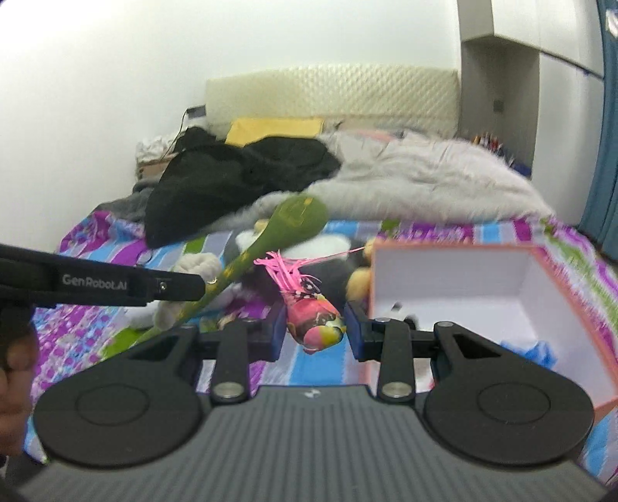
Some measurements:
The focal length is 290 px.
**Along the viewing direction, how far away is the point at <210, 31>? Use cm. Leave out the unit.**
166

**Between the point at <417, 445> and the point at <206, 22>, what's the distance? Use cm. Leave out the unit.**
247

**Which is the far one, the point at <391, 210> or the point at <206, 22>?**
point at <206, 22>

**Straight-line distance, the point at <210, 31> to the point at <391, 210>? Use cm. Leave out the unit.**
204

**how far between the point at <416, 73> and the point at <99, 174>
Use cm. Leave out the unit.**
220

